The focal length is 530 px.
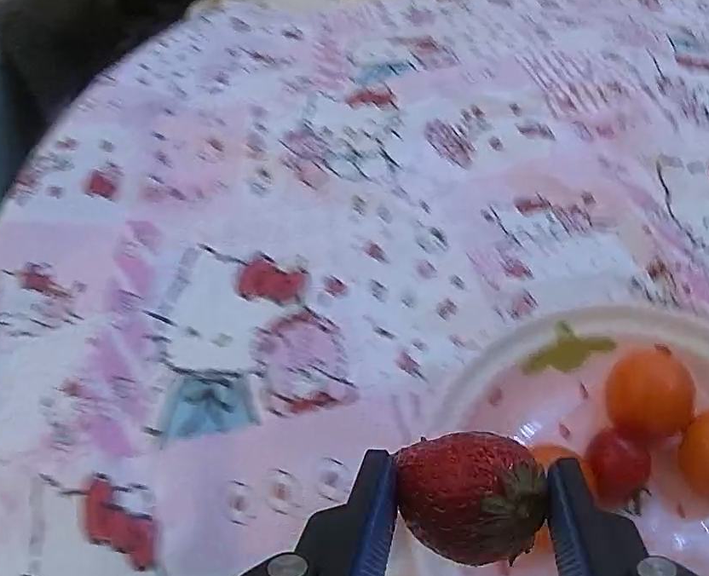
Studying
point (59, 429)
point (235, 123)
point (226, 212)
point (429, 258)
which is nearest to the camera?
point (59, 429)

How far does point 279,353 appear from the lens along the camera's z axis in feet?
0.834

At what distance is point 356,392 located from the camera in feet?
0.777

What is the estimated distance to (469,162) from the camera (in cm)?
35.9

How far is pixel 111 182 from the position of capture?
0.348m

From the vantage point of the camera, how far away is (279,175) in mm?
364

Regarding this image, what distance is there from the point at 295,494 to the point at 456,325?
4.51 inches

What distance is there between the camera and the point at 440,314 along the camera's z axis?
267 millimetres

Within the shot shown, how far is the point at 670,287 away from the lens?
0.807ft

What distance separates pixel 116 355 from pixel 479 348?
0.191 meters

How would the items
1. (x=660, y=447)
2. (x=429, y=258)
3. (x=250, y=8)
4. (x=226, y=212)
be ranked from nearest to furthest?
(x=660, y=447) → (x=429, y=258) → (x=226, y=212) → (x=250, y=8)

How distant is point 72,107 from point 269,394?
316 mm

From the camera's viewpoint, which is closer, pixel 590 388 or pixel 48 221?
pixel 590 388

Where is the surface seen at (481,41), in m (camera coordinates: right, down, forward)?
(0.118, -0.259, 0.492)

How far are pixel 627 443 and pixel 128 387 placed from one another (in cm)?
24.2

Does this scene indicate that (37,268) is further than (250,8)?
No

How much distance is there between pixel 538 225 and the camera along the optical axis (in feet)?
1.002

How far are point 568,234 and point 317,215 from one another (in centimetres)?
15.6

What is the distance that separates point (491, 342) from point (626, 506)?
0.100m

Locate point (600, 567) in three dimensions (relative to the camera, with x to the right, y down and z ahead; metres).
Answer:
(0.038, 0.045, 0.069)

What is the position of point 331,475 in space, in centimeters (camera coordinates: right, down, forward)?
(-1.2, 7.9, 21.5)

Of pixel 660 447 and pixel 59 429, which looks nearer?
pixel 660 447

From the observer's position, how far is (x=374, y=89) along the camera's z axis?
439mm
